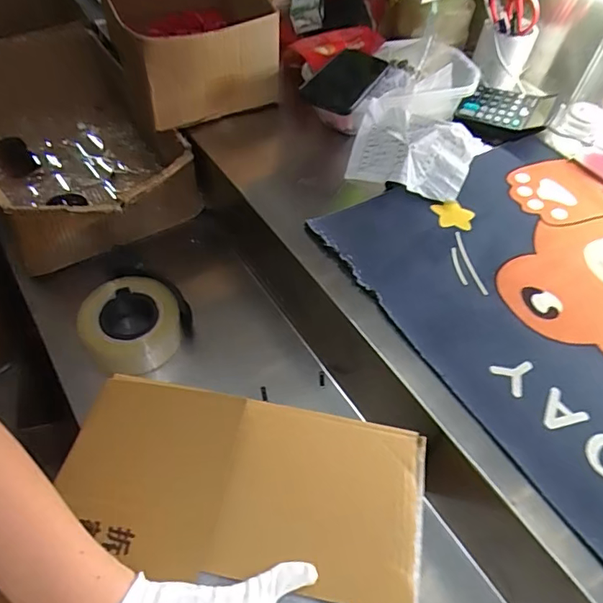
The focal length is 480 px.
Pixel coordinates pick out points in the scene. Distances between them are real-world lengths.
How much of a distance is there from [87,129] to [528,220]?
0.79 m

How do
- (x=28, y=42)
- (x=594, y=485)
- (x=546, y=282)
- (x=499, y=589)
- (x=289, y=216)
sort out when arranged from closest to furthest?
1. (x=594, y=485)
2. (x=499, y=589)
3. (x=546, y=282)
4. (x=289, y=216)
5. (x=28, y=42)

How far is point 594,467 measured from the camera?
43.7 cm

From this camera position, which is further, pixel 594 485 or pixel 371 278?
pixel 371 278

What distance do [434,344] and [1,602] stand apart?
433 millimetres

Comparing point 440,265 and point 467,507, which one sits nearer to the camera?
point 467,507

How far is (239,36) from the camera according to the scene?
64.7 cm

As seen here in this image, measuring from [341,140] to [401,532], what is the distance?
0.57 metres

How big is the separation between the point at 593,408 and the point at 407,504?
0.722 feet

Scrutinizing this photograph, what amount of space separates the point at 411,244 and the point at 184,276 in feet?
1.49

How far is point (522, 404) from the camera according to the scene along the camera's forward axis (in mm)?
470

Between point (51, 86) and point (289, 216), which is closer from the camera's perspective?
point (289, 216)

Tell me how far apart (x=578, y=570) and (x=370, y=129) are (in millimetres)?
571

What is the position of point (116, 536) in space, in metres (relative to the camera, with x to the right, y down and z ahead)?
(-0.143, 0.181, 0.366)

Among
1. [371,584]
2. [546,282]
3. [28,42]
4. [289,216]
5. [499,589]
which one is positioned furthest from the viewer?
[28,42]

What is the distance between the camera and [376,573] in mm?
359

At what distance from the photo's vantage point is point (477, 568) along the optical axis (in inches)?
20.11

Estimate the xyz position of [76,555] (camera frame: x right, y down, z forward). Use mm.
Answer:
(-145, 163, 306)

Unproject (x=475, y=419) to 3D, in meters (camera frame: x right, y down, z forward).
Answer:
(0.169, 0.115, 0.461)

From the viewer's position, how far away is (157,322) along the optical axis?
61.9 centimetres

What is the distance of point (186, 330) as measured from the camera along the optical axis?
64.1cm

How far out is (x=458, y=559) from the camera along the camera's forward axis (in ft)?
1.68

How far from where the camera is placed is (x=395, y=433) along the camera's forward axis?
1.461 feet
